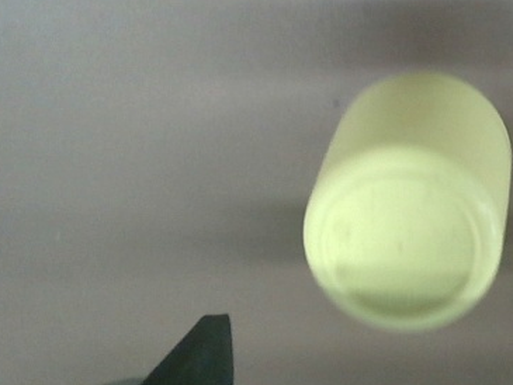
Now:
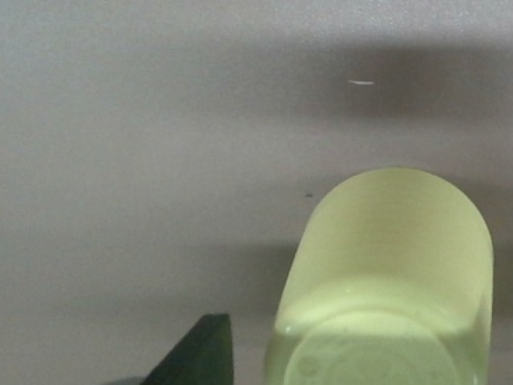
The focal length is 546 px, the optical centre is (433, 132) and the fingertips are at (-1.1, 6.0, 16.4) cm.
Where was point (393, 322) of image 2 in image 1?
[416, 187]
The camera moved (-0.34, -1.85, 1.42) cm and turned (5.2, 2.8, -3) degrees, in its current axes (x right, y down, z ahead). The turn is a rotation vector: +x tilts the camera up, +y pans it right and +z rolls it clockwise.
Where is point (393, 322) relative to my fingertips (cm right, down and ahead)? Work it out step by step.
In image 1: (416, 187)
Lens distortion: small
Corrected for the turn = (416, 187) rotated by (-5.2, -2.8, 3) degrees = (385, 236)
Shift in y = 236 - 322 = -86 px
Pixels from centre = 236 - 132 = 104 px
Depth = (focal length × move down - pixels from centre × move ahead) / shift = (546 × (-1.85) - 104 × 1.42) / (-86) = (-1010.1 - 147.68) / (-86) = -1157.78 / (-86) = 13.5 cm
Right of the camera = (x - centre x) × depth / focal length = (393 - 433) × 13.5 / 546 = -1.0 cm
Down from the camera = (y - centre y) × depth / focal length = (322 - 132) × 13.5 / 546 = 4.7 cm
From the fingertips = (right, down, depth) - fingertips = (-1.0, 4.7, 13.5) - (-1.1, 6.0, 16.4) = (0.1, -1.3, -2.9) cm
Between the fingers? maybe
